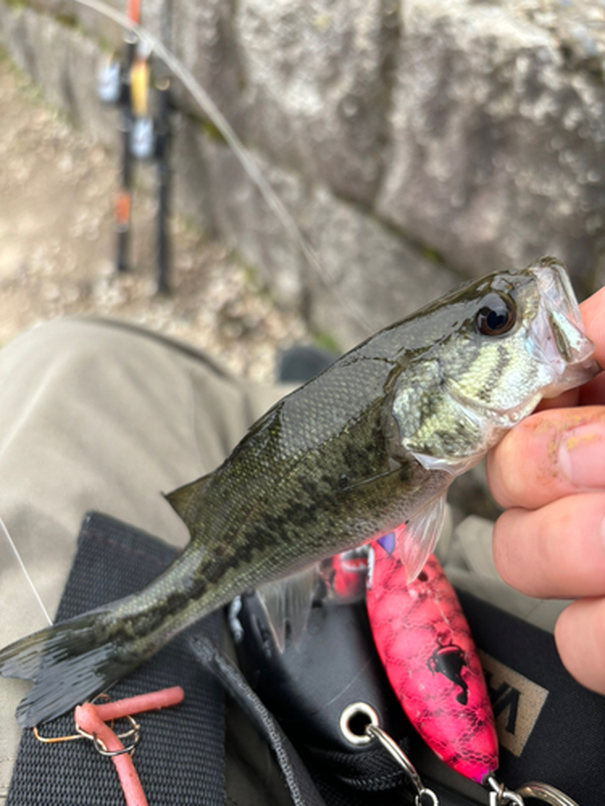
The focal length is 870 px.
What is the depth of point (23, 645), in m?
0.626
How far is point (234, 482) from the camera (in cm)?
65.5
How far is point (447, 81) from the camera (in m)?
1.044
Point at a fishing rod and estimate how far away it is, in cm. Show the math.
Position in the image: (163, 184)
Endpoints: (162, 292), (165, 78)
Size in the image = √((165 − 162)² + (292 − 78)²) = 214 px
Actual size ≈ 35.0 cm
Depth = focal length × actual size ÷ size in the image = 870 × 35.0 ÷ 214 = 142.3 cm
